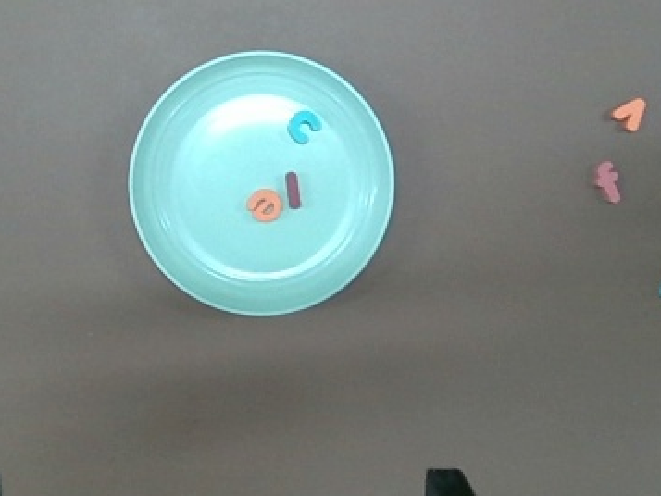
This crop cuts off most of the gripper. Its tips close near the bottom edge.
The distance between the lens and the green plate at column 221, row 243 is 55 cm.
